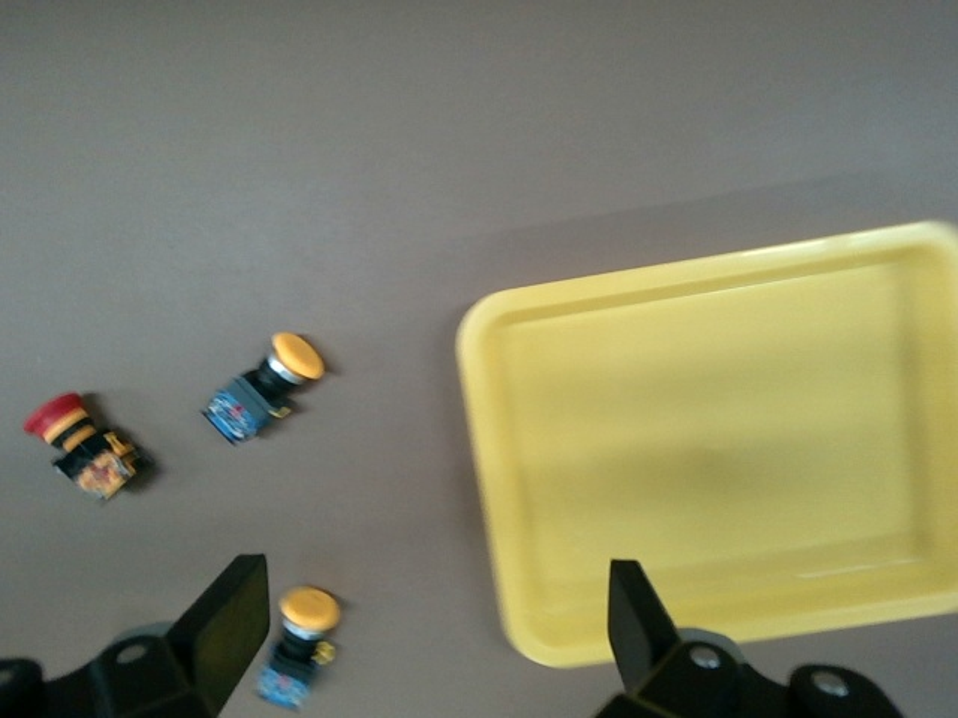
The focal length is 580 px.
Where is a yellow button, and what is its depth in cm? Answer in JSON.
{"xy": [307, 606], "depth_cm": 40.9}
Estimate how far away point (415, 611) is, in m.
0.43
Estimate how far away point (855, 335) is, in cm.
39.6
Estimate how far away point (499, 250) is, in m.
0.40
